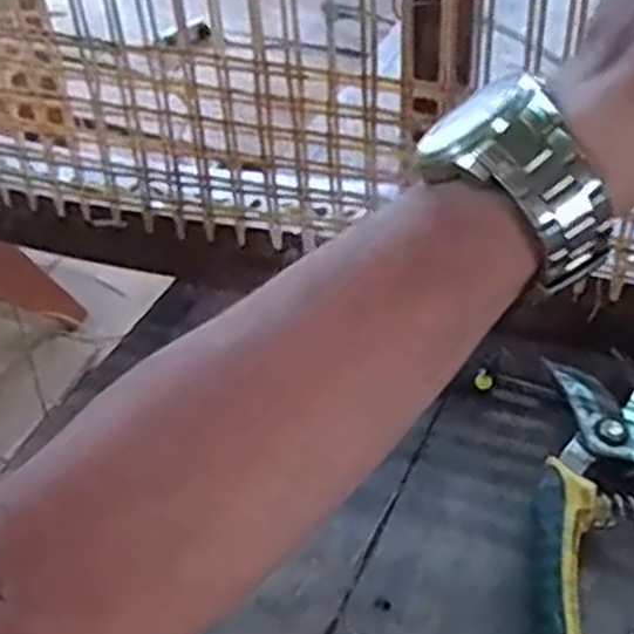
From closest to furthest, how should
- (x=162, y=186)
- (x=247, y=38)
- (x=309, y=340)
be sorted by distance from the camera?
(x=309, y=340) < (x=247, y=38) < (x=162, y=186)

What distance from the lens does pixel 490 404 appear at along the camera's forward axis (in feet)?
1.435

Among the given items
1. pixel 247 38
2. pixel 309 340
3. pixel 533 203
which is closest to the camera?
pixel 533 203

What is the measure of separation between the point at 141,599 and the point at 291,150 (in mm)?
232

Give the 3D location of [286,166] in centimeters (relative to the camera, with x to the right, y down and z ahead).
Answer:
(-1.4, -7.2, 44.2)

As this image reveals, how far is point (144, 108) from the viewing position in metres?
0.444

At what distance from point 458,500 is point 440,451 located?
0.027m

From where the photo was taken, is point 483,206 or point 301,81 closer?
point 483,206

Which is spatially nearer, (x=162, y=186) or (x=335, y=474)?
(x=335, y=474)

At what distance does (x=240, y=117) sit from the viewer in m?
0.431

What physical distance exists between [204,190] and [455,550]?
0.216 metres

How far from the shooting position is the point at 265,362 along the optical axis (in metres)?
0.273

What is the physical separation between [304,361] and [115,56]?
22.5 cm

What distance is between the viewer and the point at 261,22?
1.293 ft

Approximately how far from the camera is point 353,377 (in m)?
0.275

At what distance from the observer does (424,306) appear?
10.51 inches

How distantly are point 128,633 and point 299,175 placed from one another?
0.779 feet

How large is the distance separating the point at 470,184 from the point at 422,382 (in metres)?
0.065

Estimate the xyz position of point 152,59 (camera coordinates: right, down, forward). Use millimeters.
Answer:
(-75, -118, 425)

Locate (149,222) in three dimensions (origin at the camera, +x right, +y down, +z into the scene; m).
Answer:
(-0.087, -0.050, 0.484)

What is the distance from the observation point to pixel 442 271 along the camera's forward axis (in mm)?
262

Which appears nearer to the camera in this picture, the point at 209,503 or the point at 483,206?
the point at 483,206

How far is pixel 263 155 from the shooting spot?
0.441m
